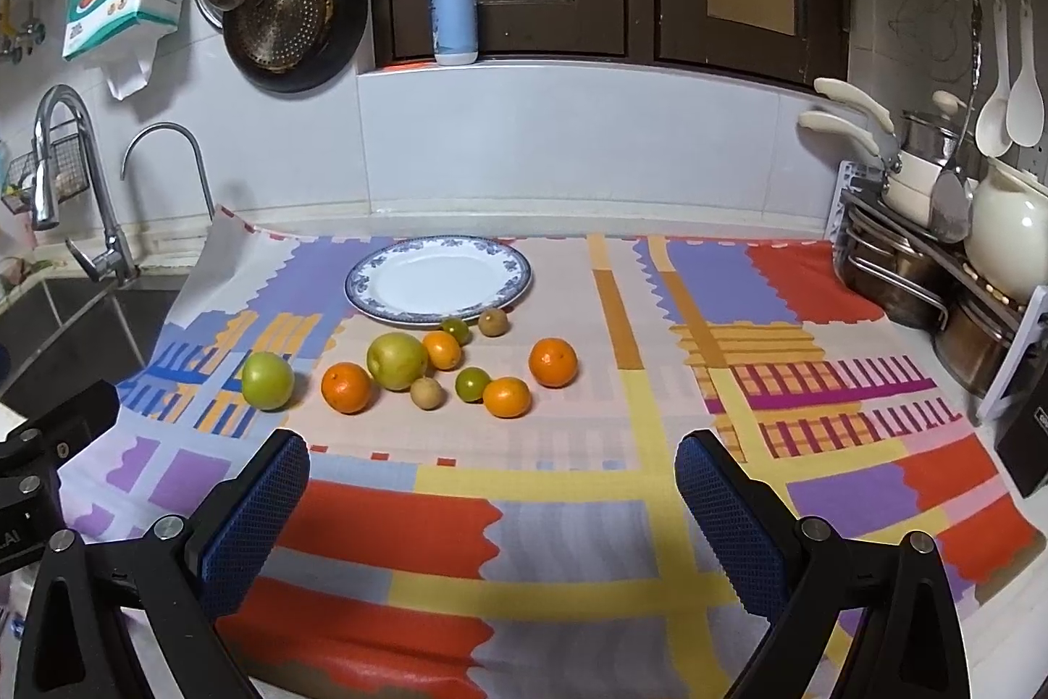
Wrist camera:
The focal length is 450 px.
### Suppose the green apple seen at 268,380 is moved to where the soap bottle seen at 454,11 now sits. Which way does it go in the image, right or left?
right

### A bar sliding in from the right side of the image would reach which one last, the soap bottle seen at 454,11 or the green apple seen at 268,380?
the green apple

